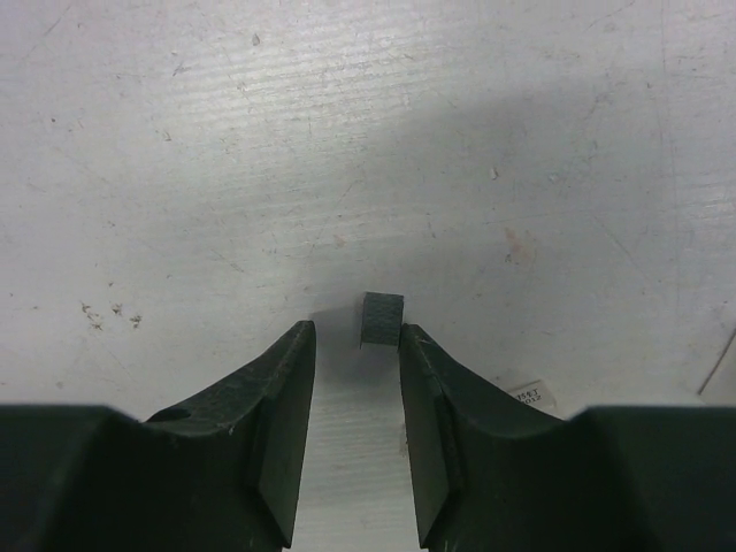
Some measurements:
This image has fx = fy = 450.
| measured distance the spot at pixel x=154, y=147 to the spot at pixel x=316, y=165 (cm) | 5.1 |
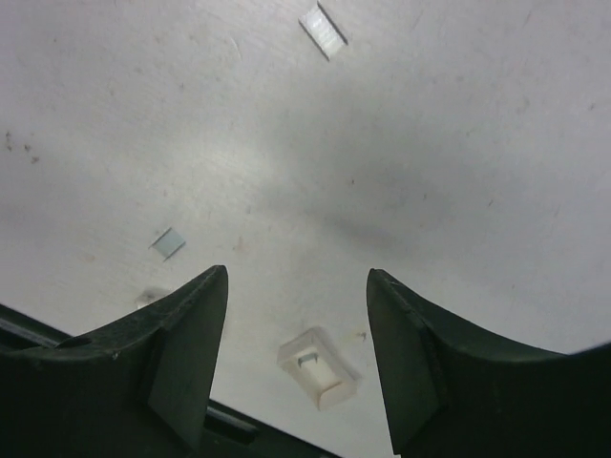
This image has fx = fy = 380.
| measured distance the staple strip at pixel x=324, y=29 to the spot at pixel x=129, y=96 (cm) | 11.0 |
